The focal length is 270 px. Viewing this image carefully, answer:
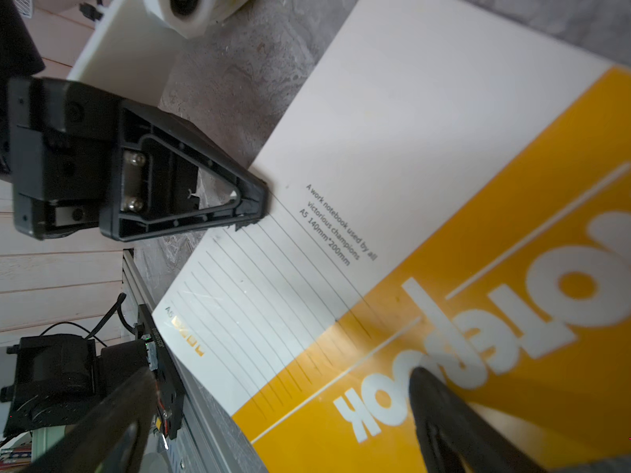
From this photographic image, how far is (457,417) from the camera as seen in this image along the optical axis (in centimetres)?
7.7

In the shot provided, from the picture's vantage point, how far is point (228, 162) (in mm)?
118

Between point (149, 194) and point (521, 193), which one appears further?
point (149, 194)

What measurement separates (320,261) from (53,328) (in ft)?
2.196

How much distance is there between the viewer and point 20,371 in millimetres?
221

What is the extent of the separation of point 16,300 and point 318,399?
0.633 m

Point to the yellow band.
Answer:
[516,245]

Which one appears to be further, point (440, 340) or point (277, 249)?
point (277, 249)

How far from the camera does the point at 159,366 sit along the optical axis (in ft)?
0.982

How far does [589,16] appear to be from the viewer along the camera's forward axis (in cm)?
7.2

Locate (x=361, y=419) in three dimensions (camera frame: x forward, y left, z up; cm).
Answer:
(12.1, -1.9, -7.5)

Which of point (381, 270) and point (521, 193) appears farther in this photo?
point (381, 270)

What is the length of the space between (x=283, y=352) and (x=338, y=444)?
4.7cm

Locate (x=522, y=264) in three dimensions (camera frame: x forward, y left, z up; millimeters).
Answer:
(83, -59, -7)

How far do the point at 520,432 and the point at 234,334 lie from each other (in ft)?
0.431

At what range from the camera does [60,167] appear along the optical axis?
0.341ft

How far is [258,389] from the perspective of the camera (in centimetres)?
15.6

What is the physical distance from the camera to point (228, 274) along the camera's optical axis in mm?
153
